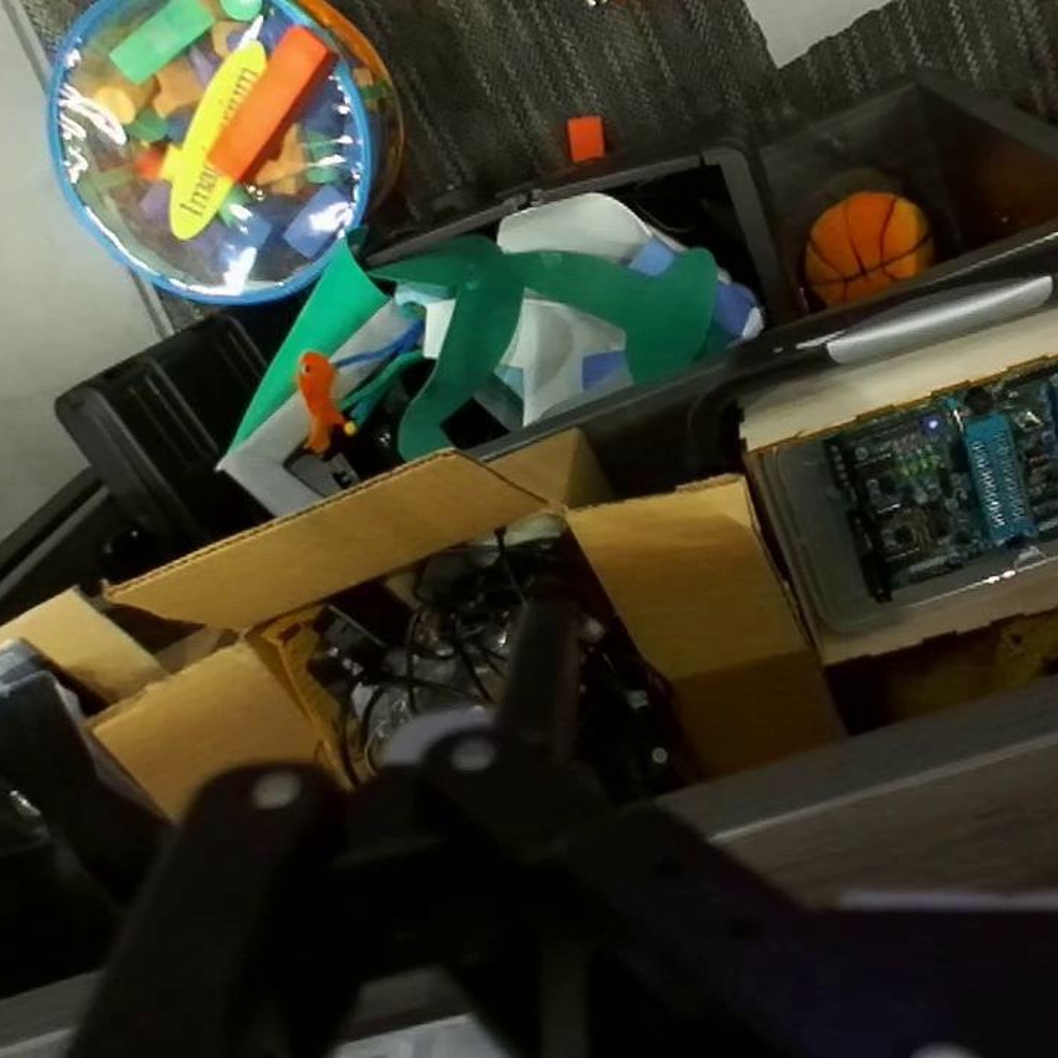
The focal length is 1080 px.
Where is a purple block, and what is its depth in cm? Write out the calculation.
Position in the image: (325, 218)
Edge pixels: (294, 248), (346, 196)
Size in the image = sqrt((346 - 294)^2 + (248 - 196)^2) = 74 px
Physical size: about 7.3 cm
Depth = focal length * physical size / size in the image = 1080 * 7.3 / 74 = 106.5 cm
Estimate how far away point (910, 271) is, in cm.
109.0
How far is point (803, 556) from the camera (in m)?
0.554
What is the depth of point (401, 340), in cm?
90.9
